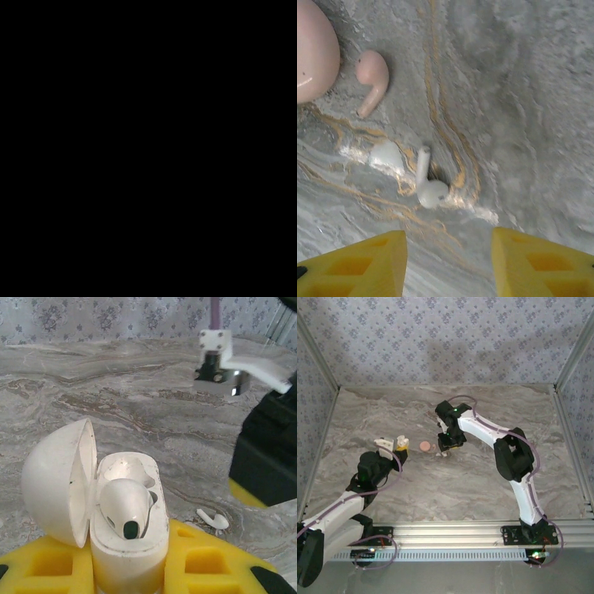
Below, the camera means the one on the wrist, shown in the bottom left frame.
width of the charging case @ [129, 566] in scene: 4.4 cm.
